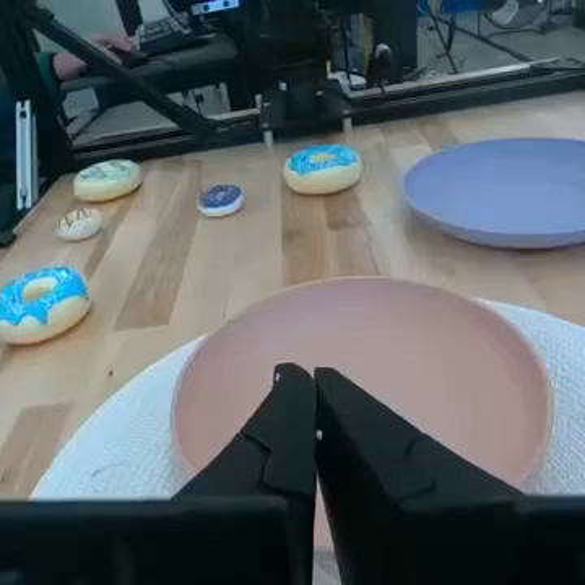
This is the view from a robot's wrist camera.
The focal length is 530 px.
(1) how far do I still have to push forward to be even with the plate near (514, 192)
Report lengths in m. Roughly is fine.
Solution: 0.38 metres.
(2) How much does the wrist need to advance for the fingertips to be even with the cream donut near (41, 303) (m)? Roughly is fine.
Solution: 0.28 metres.
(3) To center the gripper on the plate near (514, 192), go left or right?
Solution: Right.
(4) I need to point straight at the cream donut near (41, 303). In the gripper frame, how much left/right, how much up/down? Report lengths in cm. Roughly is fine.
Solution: Left: 18 centimetres, down: 9 centimetres.
